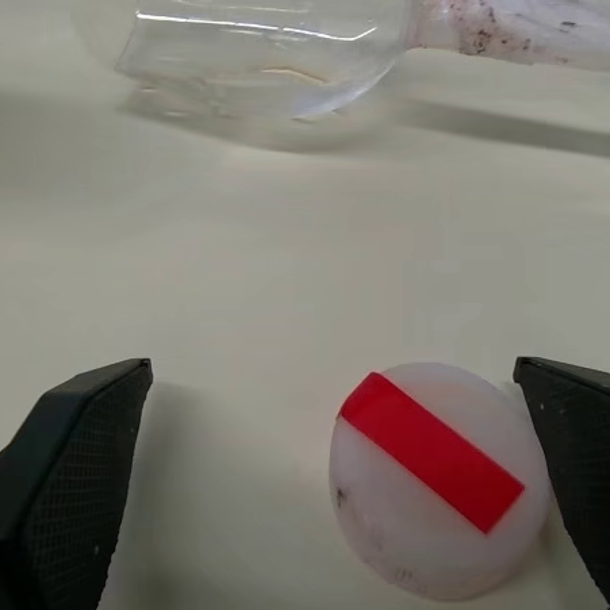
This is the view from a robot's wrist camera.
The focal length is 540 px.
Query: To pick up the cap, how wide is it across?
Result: 3.4 centimetres
